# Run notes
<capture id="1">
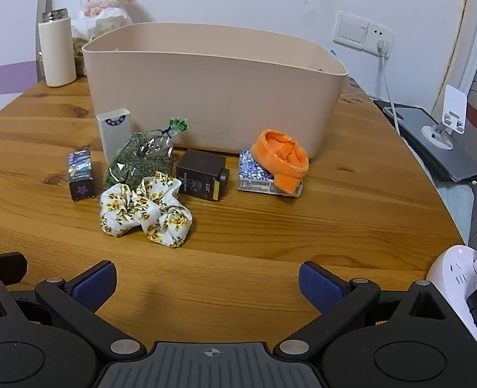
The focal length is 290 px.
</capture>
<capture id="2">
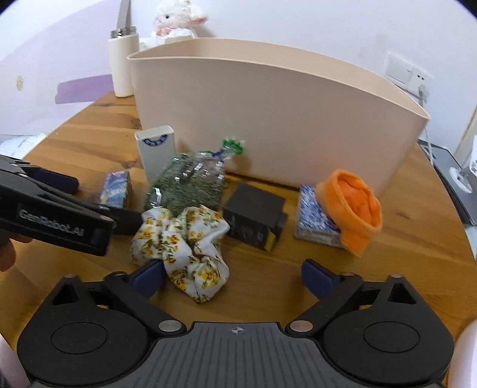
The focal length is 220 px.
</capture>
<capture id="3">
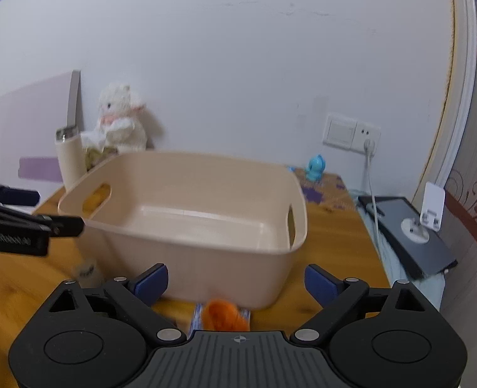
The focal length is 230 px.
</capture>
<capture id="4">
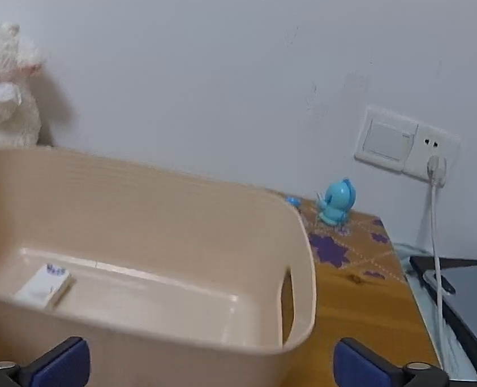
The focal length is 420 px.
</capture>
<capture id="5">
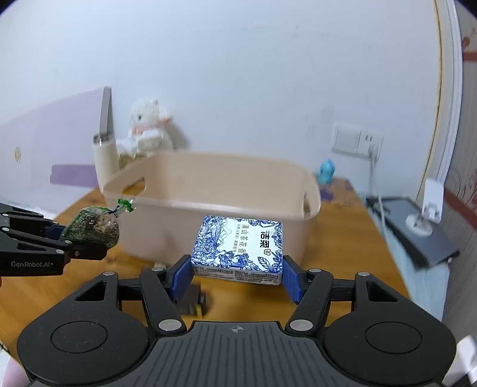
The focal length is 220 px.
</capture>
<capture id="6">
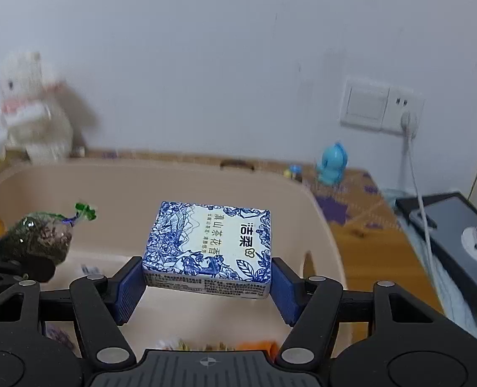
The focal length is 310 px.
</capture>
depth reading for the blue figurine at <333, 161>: 51 centimeters
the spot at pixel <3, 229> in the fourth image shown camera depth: 39 centimeters
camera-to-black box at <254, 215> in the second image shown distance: 16 centimeters
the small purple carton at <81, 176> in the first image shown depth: 24 centimeters
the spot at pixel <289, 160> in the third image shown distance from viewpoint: 68 centimeters
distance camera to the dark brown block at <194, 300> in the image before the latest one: 23 centimeters
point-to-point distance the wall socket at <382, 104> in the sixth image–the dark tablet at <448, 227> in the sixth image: 27 centimeters
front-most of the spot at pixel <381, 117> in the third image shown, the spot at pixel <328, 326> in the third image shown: the spot at pixel <328, 326> in the third image shown
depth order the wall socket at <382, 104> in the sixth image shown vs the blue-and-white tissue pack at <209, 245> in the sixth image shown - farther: the wall socket
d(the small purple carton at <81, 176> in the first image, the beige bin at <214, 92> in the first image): 15 centimeters
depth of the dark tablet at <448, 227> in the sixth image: 50 centimeters
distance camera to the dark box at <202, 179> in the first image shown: 26 centimeters
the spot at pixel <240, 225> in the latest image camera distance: 15 centimeters
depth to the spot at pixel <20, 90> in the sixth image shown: 42 centimeters
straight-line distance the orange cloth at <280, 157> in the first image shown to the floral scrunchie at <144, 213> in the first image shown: 14 centimeters
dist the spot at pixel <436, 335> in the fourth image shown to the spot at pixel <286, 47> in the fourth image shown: 47 centimeters
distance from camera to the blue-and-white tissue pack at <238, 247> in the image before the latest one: 14 centimeters
